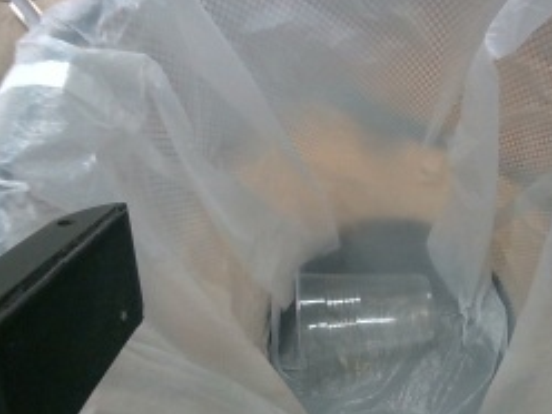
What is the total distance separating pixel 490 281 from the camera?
338 millimetres

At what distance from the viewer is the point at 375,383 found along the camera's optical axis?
33.4 cm

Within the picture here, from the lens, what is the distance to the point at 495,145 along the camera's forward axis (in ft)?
0.759

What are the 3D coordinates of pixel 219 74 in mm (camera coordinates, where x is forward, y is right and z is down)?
(224, -24, -59)

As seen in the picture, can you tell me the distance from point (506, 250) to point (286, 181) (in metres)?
0.156

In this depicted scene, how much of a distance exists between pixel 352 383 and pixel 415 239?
0.383 feet

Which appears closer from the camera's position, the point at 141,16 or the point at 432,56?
the point at 141,16

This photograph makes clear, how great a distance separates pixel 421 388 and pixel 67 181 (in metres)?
0.274

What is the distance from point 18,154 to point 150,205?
56mm

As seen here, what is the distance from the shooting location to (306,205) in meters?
0.320

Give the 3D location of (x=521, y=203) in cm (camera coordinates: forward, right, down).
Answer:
(26.8, 14.5, -0.2)

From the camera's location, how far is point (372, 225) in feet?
1.172

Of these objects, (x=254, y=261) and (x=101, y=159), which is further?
(x=254, y=261)

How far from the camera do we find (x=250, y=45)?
0.741ft

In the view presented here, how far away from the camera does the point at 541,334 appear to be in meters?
0.236

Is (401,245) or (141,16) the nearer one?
(141,16)

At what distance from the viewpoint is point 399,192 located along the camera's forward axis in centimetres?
32.7
